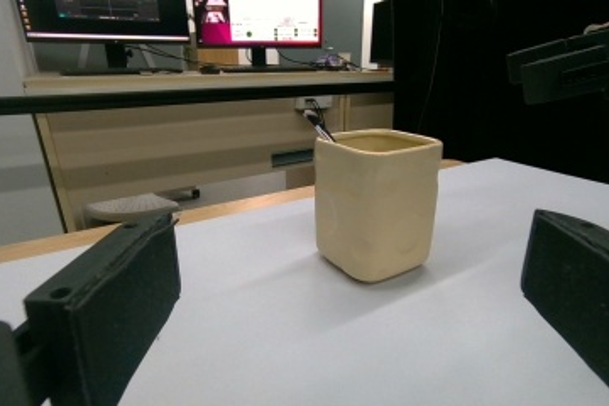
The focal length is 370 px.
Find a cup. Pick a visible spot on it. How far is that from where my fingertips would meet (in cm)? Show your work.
Where the fingertips would meet: at (341, 227), depth ≈ 11.4 cm
Cup: at (379, 203), depth ≈ 26.6 cm
Forward = object depth − fingertip depth = 26.6 − 11.4 = 15.2 cm
Right of the fingertips ≈ 4.1 cm
Down from the fingertips ≈ -0.7 cm
Distance = √(forward² + right² + down²) = √(15.2² + 4.1² + (-0.7)²) = 15.8 cm
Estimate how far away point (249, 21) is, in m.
1.674
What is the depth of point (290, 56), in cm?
245.0
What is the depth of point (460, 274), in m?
0.312
